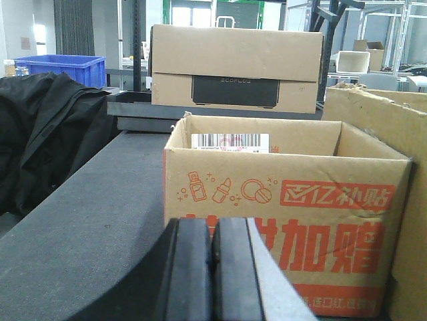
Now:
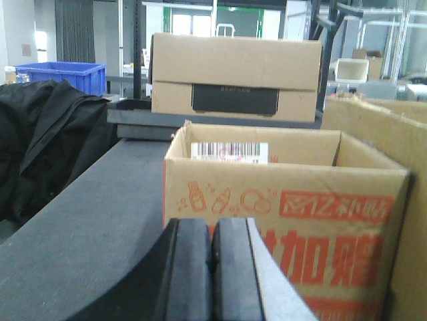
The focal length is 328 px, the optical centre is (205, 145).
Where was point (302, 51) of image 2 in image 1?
[303, 42]
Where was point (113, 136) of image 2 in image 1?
[113, 128]
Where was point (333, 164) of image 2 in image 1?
[334, 153]
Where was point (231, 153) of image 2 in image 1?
[231, 144]
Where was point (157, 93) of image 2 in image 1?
[157, 85]
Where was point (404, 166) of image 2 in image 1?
[406, 155]
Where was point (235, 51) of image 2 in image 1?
[236, 42]
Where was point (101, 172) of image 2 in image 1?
[101, 164]
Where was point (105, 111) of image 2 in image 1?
[104, 103]
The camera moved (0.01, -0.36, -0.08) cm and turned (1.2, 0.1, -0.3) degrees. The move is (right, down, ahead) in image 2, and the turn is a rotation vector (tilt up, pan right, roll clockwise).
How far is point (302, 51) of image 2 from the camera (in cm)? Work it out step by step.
Same point in image 1: (303, 42)
Lens distortion: small
Corrected for the turn = (303, 42) rotated by (-1.2, -0.1, 0.3) degrees = (302, 50)
Shift in y = 50 - 51 = -1 px, too small to triangulate
Depth ≈ 87.9 cm
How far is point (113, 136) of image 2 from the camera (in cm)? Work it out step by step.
Same point in image 1: (113, 128)
Lens distortion: small
Corrected for the turn = (113, 128) rotated by (-1.2, -0.1, 0.3) degrees = (113, 134)
Shift in y = 134 - 136 = -2 px, too small to triangulate
Depth ≈ 101.1 cm
